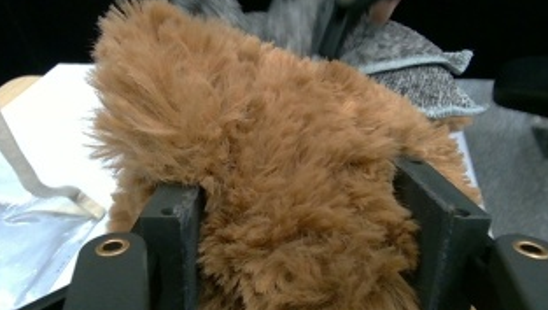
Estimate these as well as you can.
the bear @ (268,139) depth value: 3.6 in
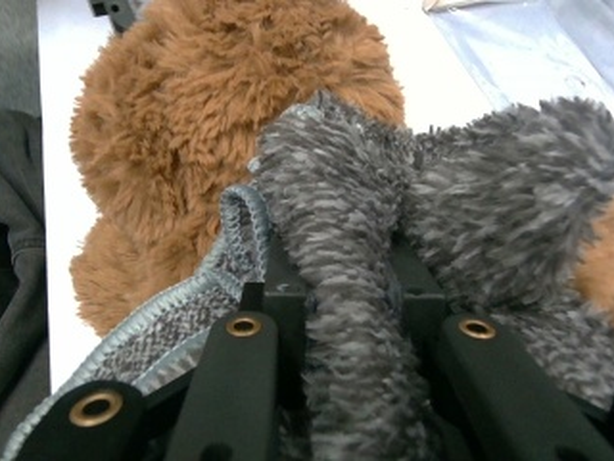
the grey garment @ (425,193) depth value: 3.9 in
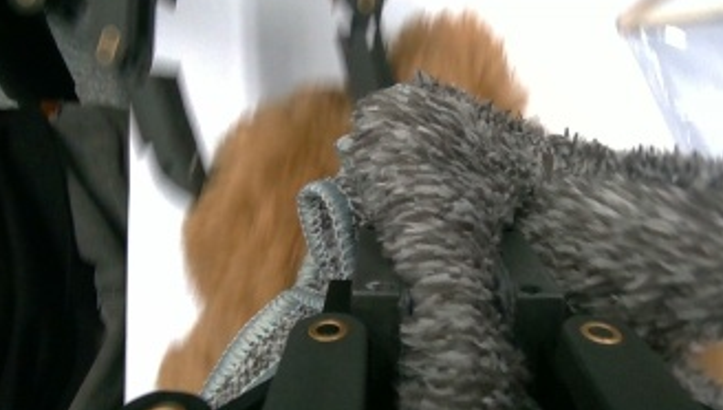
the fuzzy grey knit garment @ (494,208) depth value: 3.6 in
